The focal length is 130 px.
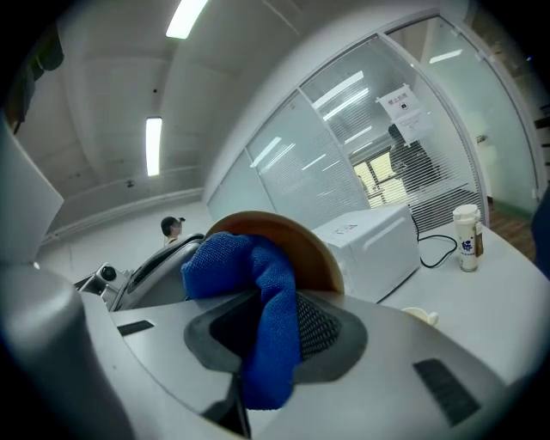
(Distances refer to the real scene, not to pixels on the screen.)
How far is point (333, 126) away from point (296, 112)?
459 millimetres

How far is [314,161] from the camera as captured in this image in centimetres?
122.6

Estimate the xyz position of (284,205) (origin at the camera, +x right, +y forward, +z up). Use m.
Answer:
(0.081, 1.625, 0.190)

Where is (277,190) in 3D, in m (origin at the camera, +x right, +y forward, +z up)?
(-0.005, 1.618, 0.386)

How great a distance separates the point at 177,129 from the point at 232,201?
5.341ft

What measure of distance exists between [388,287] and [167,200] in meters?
3.559

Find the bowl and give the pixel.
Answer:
(302, 242)

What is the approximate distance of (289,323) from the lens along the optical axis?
0.263 feet

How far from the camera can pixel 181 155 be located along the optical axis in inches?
83.66

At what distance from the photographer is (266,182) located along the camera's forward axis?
1.684 m

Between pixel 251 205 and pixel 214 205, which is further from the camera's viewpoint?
pixel 214 205

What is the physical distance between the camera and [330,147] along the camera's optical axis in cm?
109.3

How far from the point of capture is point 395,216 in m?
0.311

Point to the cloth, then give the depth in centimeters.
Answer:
(268, 326), 7.9 centimeters

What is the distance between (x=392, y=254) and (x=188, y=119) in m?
2.848

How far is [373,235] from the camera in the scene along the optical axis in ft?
1.020

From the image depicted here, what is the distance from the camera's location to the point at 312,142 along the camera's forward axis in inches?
46.33

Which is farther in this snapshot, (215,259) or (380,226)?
(380,226)

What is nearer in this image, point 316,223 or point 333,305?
point 333,305
